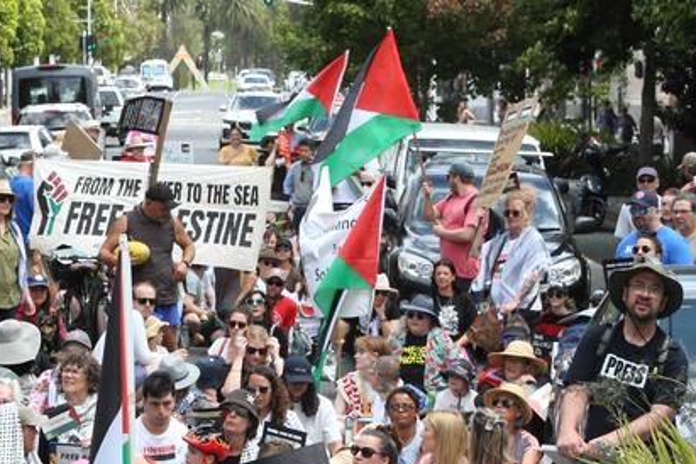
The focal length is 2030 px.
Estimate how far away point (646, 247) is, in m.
13.719
